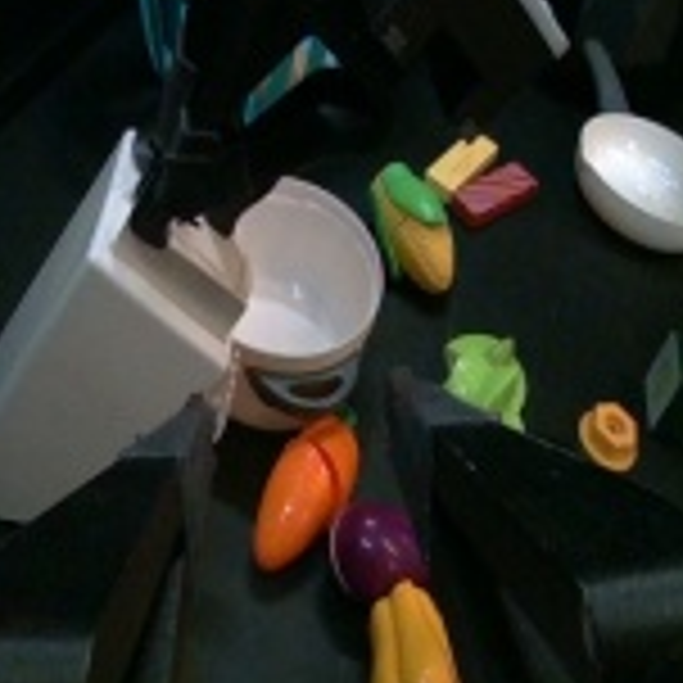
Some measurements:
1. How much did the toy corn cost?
I can't tell the toy corn's price from a photo.
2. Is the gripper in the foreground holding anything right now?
No, its jaws are open and don't appear to be gripping anything.
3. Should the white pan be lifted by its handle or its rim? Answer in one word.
Handle
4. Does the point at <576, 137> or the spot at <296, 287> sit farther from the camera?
the point at <576, 137>
